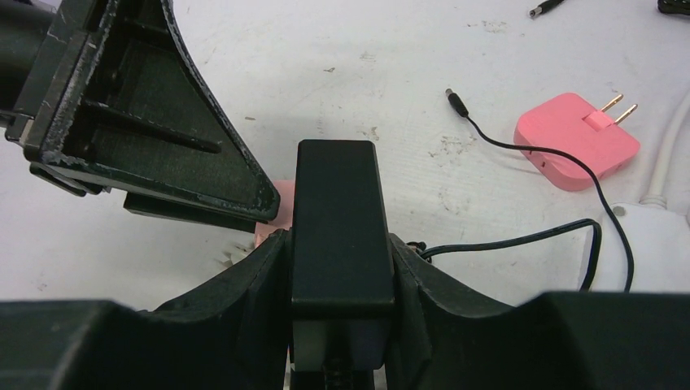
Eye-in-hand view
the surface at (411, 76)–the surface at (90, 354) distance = 32 centimetres.
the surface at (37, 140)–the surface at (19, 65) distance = 5 centimetres.
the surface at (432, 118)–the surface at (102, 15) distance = 23 centimetres.
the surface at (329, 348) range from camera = 10 centimetres.
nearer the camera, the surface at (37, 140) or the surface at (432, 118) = The surface at (37, 140).
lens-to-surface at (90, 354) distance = 3 centimetres.
